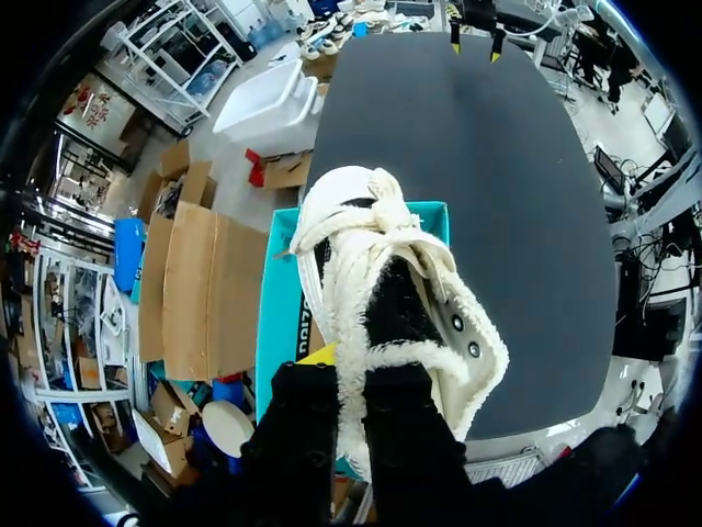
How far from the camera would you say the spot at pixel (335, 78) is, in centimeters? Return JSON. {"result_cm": 54.3}
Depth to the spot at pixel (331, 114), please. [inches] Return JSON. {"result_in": 19.9}
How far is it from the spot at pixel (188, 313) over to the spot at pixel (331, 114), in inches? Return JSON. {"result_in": 24.4}
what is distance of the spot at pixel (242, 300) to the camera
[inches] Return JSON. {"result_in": 26.5}
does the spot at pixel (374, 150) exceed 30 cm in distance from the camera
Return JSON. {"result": true}
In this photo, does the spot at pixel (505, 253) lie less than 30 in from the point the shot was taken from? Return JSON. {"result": true}
